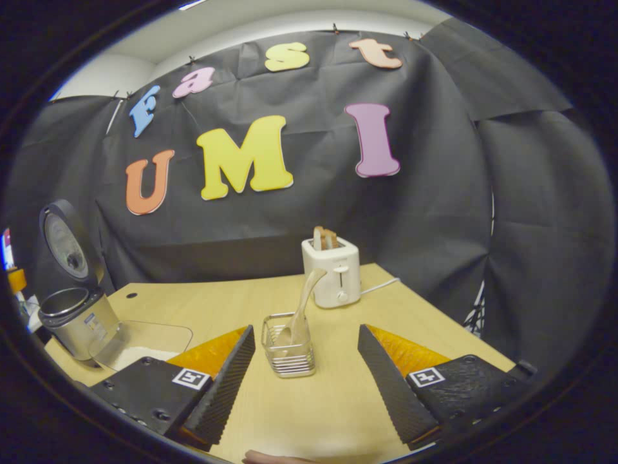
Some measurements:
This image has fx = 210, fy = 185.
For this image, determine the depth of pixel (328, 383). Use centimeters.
roughly 25.4 cm
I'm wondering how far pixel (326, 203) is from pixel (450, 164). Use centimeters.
roughly 49.9 cm
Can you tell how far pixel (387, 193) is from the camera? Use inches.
roughly 27.3 in
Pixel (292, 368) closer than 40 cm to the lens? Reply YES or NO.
YES
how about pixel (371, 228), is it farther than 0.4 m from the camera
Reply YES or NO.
YES
